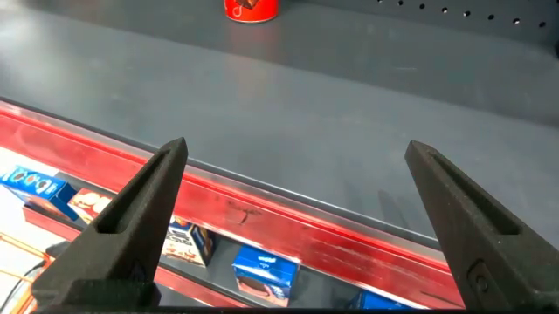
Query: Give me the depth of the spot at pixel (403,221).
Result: Looks like 161 mm.
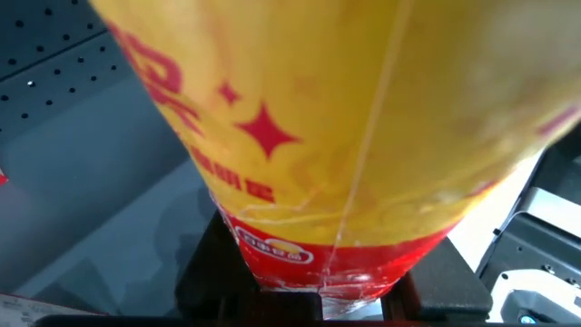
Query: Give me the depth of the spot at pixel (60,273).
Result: Looks like 219 mm.
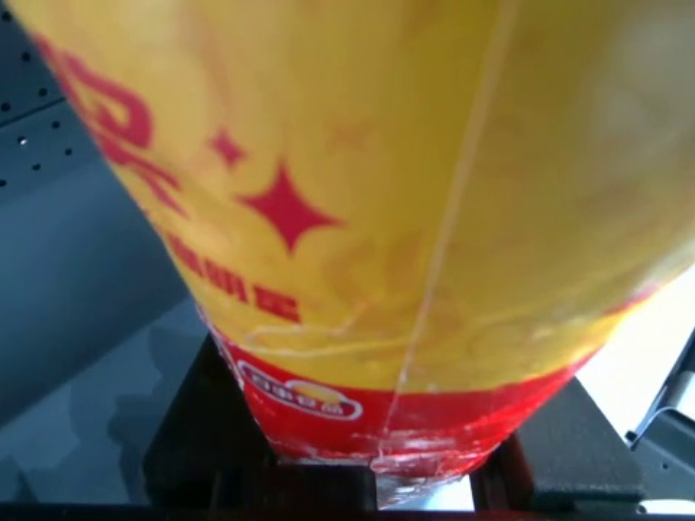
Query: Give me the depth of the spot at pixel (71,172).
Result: Looks like 341 mm.
